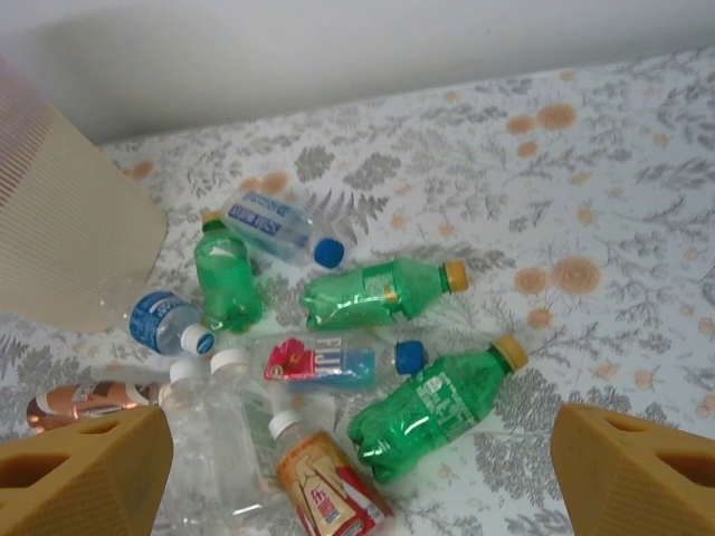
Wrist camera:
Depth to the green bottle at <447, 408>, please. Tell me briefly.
About 34.1 cm from the camera.
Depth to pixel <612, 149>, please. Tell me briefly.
About 46.1 cm from the camera.
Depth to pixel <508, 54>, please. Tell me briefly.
About 57.8 cm from the camera.
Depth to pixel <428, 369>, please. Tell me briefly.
About 36.2 cm from the camera.
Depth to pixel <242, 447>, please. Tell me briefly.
About 37.8 cm from the camera.
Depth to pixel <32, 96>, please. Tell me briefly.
About 44.4 cm from the camera.
